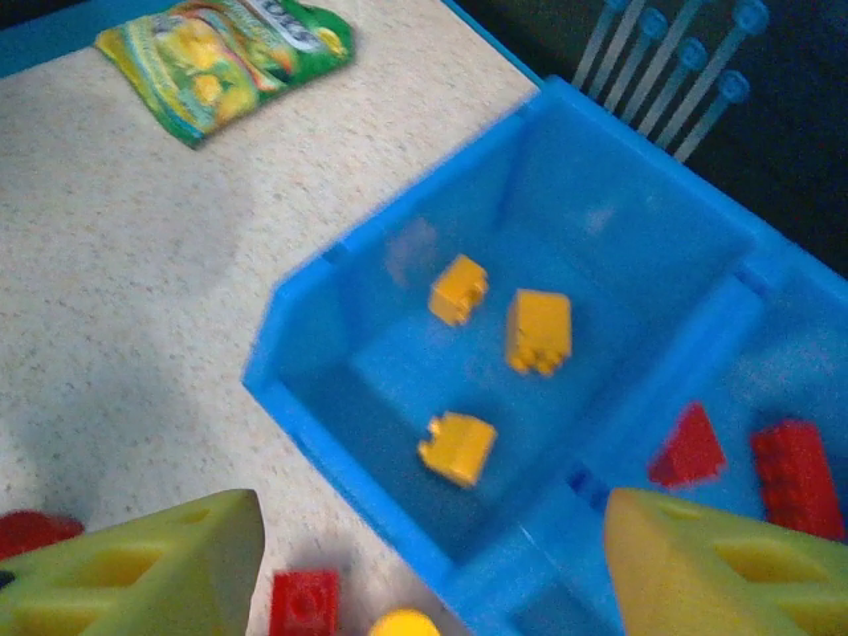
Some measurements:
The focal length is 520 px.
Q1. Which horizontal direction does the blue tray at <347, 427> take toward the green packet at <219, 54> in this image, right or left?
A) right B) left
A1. B

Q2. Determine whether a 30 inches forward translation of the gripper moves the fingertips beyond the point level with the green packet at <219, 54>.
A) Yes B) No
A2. A

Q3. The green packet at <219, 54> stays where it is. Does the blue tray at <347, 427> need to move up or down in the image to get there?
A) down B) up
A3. B

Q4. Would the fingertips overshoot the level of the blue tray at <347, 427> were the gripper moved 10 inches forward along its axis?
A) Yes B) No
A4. A

